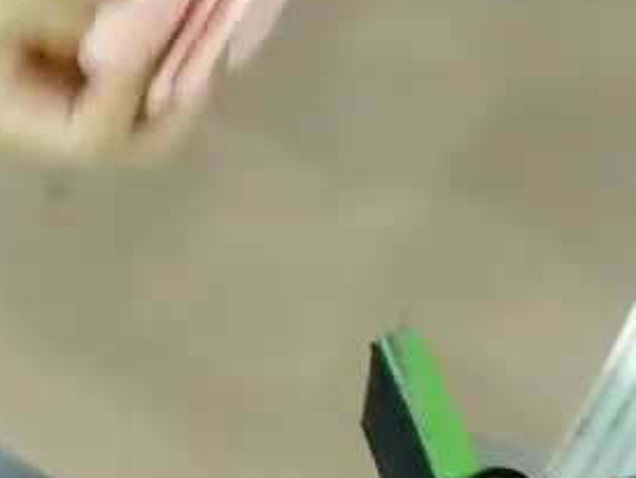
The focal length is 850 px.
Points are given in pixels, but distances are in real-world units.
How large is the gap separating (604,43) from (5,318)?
58.1 cm

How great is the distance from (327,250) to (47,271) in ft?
0.829

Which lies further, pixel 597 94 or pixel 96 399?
pixel 96 399

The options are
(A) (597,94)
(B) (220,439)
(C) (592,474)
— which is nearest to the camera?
(A) (597,94)

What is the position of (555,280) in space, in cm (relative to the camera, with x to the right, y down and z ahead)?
(19.8, 3.8, 68.8)

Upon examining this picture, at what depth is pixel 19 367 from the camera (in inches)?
29.54

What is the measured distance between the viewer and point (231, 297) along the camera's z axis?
719 mm

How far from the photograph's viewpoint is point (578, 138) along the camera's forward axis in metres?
0.672

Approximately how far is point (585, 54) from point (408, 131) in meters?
0.161

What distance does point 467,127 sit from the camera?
681 millimetres

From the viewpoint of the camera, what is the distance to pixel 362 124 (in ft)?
2.266

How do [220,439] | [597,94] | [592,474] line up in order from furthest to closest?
1. [592,474]
2. [220,439]
3. [597,94]

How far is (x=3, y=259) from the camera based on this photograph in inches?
29.16

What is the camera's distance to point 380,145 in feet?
2.265

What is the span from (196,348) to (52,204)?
0.600ft

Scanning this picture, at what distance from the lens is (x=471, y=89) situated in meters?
0.677

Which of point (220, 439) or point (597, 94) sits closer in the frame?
point (597, 94)

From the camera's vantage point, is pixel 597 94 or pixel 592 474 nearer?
pixel 597 94

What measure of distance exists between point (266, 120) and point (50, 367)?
0.989ft

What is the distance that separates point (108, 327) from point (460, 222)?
0.318 meters

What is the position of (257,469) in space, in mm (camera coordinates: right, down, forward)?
(-48, 205, 733)

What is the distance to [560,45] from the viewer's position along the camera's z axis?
0.665m

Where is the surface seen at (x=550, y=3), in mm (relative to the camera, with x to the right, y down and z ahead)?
(197, -185, 661)
